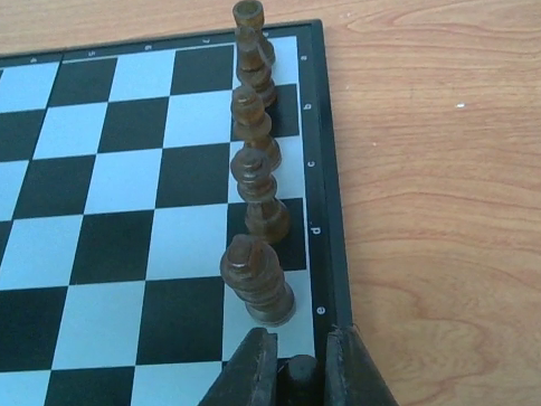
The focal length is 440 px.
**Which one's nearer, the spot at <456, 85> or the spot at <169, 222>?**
the spot at <169, 222>

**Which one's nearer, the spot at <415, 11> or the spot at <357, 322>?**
the spot at <357, 322>

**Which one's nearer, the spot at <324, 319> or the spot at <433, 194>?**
the spot at <324, 319>

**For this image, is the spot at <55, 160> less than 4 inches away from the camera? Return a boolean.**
false

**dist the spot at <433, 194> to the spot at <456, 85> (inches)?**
2.6 inches

